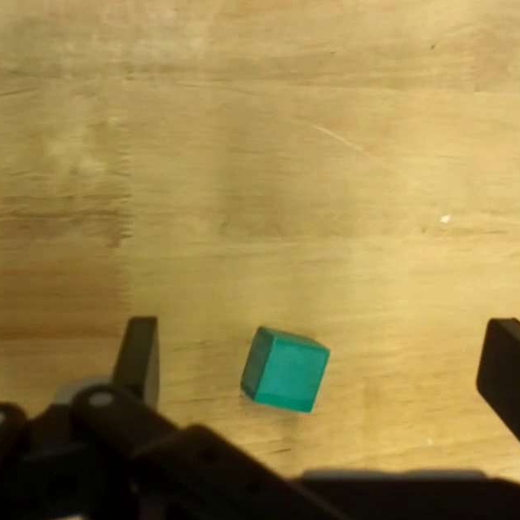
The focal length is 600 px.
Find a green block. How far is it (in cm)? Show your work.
Position in the image: (290, 370)
Edges: (247, 359), (320, 382)
Apparent span = sqrt((320 - 247)^2 + (382 - 359)^2) = 77 px
Real span: about 3.9 cm
Depth = focal length * real span / apparent span = 600 * 3.9 / 77 = 30.4 cm
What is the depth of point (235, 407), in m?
0.317
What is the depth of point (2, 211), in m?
0.278
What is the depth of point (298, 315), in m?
0.318
